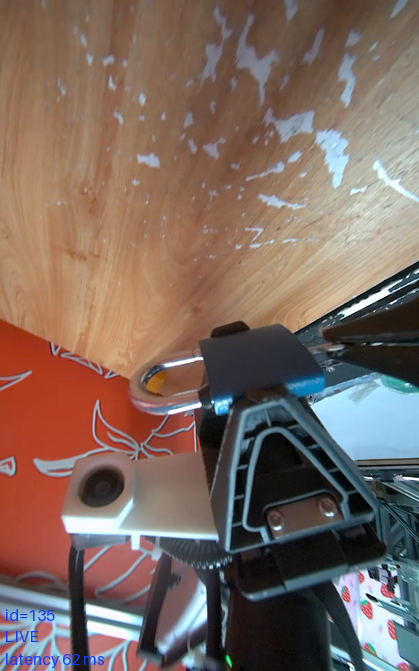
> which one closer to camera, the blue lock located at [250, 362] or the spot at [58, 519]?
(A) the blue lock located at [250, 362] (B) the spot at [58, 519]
A
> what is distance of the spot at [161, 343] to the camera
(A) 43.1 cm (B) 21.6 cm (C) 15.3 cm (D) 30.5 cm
A
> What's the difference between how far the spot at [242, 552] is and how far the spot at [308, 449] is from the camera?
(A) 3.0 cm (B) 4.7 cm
A
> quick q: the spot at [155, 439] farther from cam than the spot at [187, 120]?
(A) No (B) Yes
B
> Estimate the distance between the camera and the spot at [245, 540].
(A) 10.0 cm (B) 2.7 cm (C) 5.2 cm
A
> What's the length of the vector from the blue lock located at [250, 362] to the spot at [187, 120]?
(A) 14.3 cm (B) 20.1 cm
B
